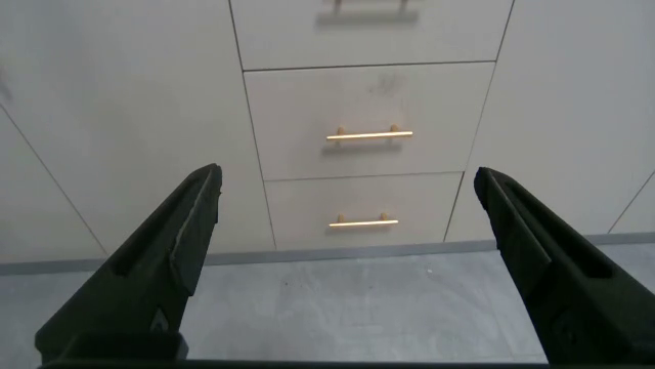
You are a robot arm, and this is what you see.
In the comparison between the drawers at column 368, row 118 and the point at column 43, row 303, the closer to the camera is the drawers at column 368, row 118.
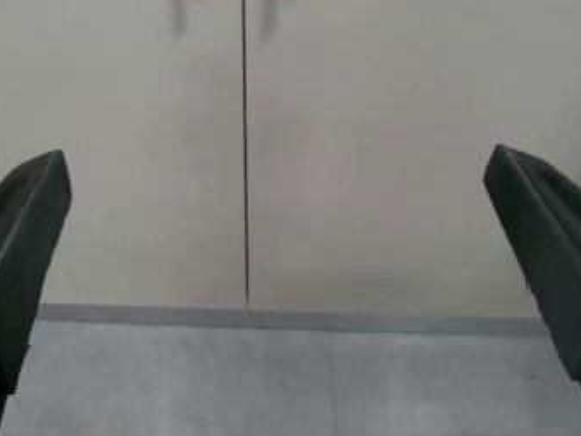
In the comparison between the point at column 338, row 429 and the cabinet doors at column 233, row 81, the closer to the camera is the cabinet doors at column 233, row 81.
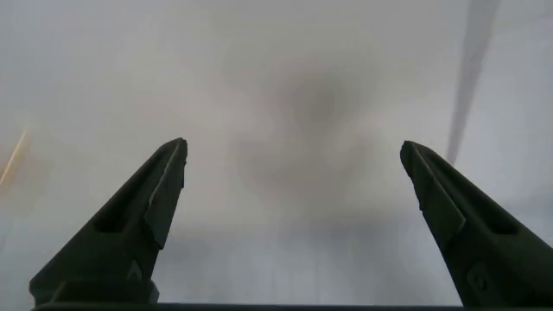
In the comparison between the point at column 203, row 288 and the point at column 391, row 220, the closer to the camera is the point at column 391, row 220.
